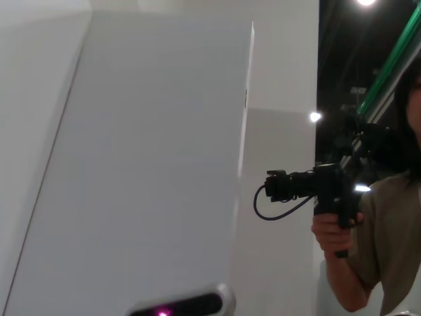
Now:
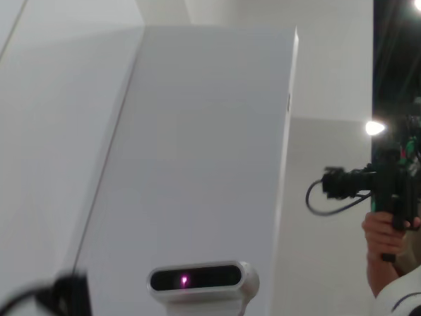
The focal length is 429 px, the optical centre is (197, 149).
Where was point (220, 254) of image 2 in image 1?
[177, 258]
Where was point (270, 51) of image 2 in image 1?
[226, 44]
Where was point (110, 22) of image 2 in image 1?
[55, 6]
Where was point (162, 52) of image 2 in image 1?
[111, 40]
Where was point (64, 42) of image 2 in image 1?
[3, 28]
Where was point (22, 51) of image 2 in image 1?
out of view
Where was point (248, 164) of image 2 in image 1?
[205, 162]
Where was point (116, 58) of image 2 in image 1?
[62, 45]
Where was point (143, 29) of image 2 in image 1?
[91, 14]
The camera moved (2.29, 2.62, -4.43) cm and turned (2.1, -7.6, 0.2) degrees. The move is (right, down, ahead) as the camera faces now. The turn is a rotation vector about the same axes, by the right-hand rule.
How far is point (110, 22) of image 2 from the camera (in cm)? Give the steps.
Same point in image 1: (55, 6)
Lens distortion: small
Without the rotation = (55, 6) rotated by (-2.1, 7.6, -0.2) degrees = (117, 28)
Shift in x = 117 - 110 = 7 px, too small to triangulate
Depth ~ 93.7 cm
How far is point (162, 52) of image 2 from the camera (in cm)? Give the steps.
Same point in image 1: (111, 40)
Lens distortion: small
Without the rotation = (111, 40) rotated by (-2.1, 7.6, -0.2) degrees = (169, 59)
Shift in x = 169 - 162 = 7 px, too small to triangulate
Depth ~ 108.0 cm
